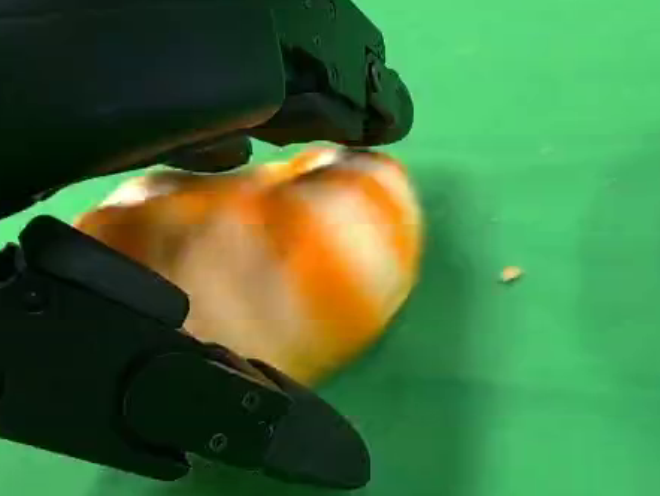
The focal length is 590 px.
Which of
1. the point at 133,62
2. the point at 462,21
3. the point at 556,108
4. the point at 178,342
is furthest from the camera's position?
the point at 462,21

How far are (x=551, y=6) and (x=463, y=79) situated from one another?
67 millimetres

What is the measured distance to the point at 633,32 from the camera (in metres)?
0.233

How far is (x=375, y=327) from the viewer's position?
14.3cm

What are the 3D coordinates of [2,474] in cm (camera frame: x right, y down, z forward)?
(-9.3, 6.5, 15.9)

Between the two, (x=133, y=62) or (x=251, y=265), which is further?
(x=251, y=265)

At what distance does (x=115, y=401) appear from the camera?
0.280ft

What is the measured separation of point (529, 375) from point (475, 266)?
4.0cm

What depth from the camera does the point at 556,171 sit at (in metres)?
0.182

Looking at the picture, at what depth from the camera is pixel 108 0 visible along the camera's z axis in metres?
0.067

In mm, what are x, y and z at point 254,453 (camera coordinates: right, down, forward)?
(-13, 34, 96)

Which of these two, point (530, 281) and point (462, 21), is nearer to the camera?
point (530, 281)

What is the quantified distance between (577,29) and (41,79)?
0.794ft

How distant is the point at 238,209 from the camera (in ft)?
0.433

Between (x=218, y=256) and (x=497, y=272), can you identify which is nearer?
(x=218, y=256)

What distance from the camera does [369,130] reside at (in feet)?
0.506

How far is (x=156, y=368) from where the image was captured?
0.284ft

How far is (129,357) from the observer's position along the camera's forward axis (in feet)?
0.282

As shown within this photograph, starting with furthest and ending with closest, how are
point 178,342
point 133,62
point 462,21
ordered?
point 462,21 > point 178,342 > point 133,62

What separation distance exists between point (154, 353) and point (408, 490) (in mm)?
61

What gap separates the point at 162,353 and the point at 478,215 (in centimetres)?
11.6

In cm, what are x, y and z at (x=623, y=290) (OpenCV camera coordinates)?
(6.7, 1.0, 13.8)
